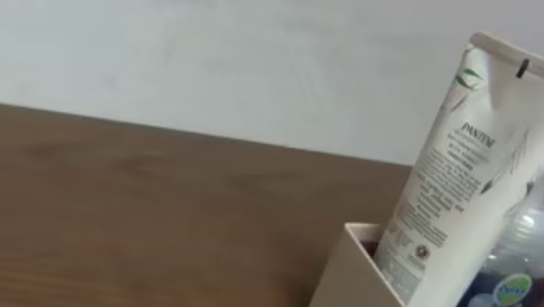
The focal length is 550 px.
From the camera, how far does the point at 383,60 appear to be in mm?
644

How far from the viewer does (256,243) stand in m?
0.46

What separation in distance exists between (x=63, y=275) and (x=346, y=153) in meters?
0.42

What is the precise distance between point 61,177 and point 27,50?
0.16 m

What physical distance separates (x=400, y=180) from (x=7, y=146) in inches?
17.21

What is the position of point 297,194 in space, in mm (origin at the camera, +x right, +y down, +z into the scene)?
(23, 42, 564)

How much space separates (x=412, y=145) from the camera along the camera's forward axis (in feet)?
2.32

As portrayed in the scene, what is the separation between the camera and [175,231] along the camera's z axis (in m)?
0.44

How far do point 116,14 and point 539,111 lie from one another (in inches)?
16.01

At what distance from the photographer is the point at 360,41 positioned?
2.052 feet

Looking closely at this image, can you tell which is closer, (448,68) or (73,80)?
(73,80)

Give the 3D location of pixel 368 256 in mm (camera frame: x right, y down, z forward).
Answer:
(52, 57, 311)

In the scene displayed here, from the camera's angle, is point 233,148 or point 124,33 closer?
point 124,33

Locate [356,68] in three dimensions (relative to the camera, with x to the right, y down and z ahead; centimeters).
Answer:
(8.9, -9.1, 64.0)

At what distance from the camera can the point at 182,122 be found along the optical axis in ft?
2.02

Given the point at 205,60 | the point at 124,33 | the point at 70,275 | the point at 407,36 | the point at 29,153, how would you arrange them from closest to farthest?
the point at 70,275
the point at 29,153
the point at 124,33
the point at 205,60
the point at 407,36

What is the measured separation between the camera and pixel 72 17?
532 mm

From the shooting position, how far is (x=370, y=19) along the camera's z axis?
24.29 inches

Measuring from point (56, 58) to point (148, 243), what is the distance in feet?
0.81

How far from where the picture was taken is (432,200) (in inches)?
11.48

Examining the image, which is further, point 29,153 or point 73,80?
point 73,80

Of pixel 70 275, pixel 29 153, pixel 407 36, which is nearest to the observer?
pixel 70 275

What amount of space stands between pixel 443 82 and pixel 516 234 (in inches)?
14.68
